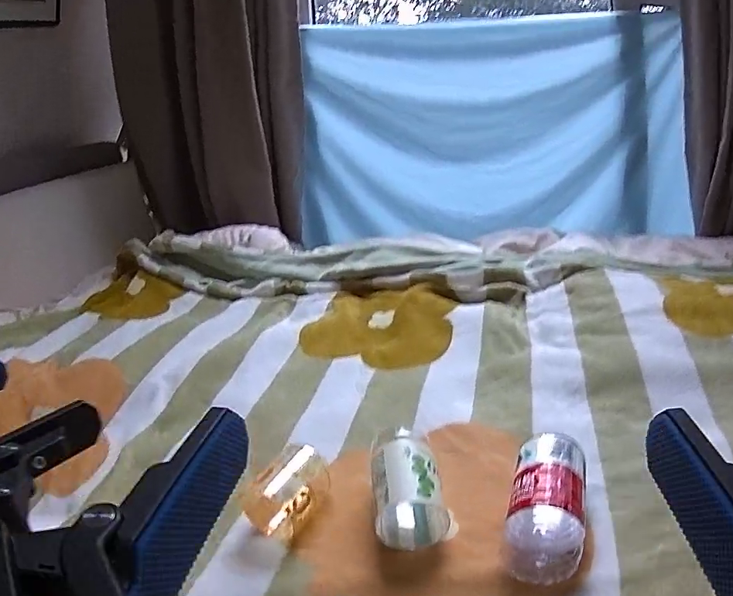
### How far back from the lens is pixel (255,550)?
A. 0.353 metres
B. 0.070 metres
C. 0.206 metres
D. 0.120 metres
A

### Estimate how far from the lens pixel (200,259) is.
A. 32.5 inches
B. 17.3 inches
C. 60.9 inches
A

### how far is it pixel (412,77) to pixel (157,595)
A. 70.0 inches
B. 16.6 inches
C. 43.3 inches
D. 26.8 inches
C

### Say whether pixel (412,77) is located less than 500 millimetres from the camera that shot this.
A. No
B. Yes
A

